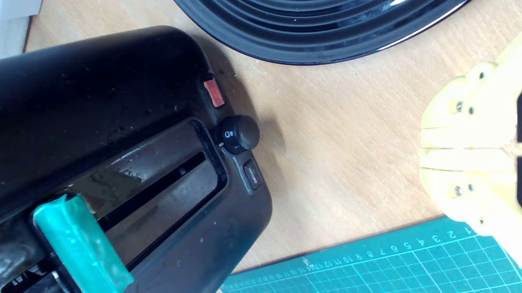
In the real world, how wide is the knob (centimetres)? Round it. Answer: Measured across, the knob comes to 4 centimeters.
